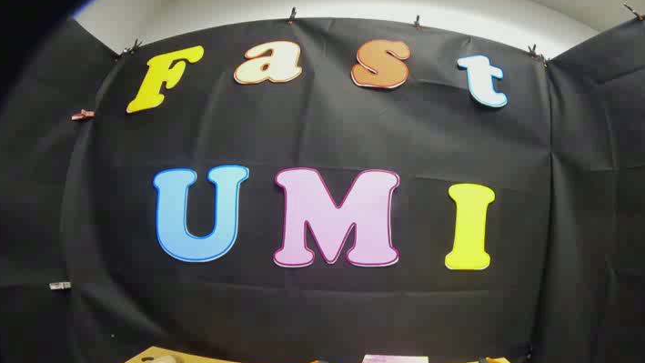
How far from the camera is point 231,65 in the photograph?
3.351ft

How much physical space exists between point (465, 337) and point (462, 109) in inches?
34.90

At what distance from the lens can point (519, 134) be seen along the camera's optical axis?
0.90 meters

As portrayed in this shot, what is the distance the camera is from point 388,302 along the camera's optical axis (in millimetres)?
784

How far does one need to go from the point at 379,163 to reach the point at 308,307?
1.749ft

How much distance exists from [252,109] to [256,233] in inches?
17.96

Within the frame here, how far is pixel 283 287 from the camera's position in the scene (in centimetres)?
81.8

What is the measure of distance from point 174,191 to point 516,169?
3.777 ft

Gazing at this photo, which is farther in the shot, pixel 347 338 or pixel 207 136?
pixel 207 136

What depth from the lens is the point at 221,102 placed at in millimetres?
981

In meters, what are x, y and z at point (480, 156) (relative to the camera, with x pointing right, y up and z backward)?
(0.505, 0.112, -0.883)

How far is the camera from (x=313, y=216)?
33.83 inches

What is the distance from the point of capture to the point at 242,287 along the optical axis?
83.0cm

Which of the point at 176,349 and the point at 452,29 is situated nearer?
the point at 176,349

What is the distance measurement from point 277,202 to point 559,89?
121.7 centimetres

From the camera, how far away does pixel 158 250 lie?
0.89 meters

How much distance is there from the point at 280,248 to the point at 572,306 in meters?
0.99

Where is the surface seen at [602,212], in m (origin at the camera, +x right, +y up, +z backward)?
(0.880, -0.059, -0.644)

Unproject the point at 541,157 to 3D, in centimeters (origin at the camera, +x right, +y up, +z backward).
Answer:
(76.9, 14.2, -87.3)

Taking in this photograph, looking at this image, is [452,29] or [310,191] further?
[452,29]

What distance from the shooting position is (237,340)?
2.605 feet
